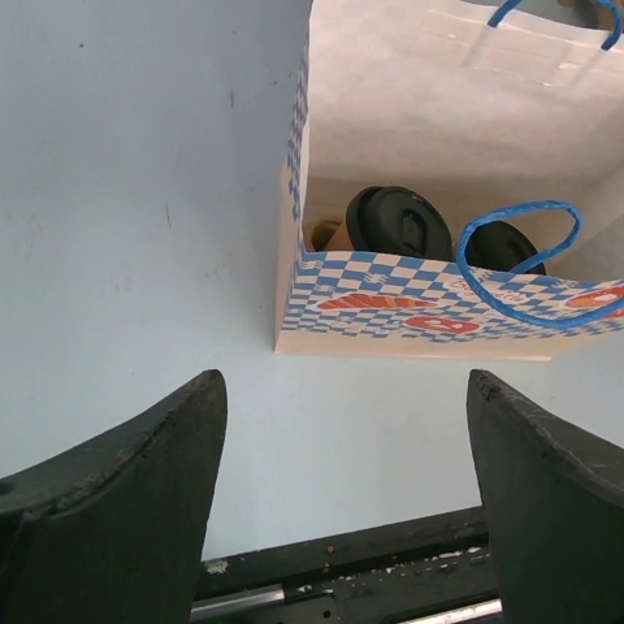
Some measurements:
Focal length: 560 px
how far ahead of the gripper tips is the checkered paper bag at pixel (499, 116) along its axis
a. 60.0 cm
b. 29.2 cm
b.
Which way should the end effector shift to line up with the checkered paper bag at pixel (499, 116), left or right?
a. right
b. left
a.
How much more must the gripper move forward for its fingers to be level with the blue handle at pixel (602, 311)?
a. 6.4 cm
b. 19.8 cm
c. 9.4 cm
d. 13.6 cm
d.
In the photo, does the blue handle at pixel (602, 311) appear to the left of the hand?
a. Yes
b. No
b.
